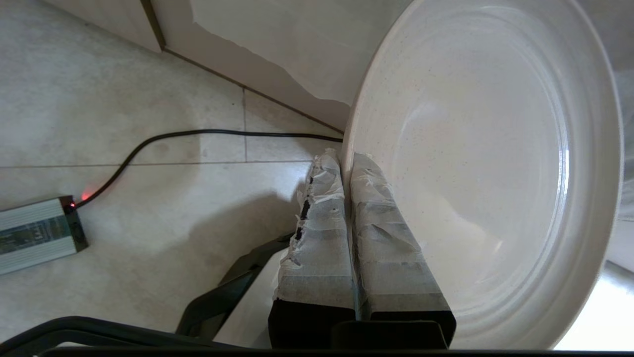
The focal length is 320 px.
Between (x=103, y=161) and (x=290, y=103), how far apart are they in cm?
36.6

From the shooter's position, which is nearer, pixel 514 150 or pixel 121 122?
pixel 514 150

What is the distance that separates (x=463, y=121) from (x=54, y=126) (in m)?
0.682

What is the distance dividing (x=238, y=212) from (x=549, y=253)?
0.567 m

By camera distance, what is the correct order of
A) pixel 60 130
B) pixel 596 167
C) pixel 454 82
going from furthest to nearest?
pixel 60 130, pixel 596 167, pixel 454 82

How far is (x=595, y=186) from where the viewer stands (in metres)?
0.185

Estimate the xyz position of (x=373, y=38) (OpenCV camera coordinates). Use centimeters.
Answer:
(5.5, -13.9, 31.1)

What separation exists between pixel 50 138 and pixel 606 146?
75.0 centimetres

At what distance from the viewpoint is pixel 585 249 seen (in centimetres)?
18.3

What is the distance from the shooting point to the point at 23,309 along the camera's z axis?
560 millimetres

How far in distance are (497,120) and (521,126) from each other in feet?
0.061

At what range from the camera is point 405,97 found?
151 mm

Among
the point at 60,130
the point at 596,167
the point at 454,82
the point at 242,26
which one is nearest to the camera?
the point at 454,82

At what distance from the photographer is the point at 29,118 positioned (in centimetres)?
56.0

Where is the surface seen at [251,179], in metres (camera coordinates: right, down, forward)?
(-0.137, -0.007, 0.676)

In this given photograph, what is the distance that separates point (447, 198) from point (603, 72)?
0.350 ft

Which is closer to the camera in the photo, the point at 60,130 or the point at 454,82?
the point at 454,82

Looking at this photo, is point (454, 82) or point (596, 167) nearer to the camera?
point (454, 82)

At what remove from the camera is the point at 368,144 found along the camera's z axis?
0.143m

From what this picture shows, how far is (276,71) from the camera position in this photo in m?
0.483

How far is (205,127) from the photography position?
64.7 cm

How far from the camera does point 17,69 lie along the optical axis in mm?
555

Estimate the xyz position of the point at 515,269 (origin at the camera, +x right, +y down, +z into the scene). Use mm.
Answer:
(116, 51, 186)
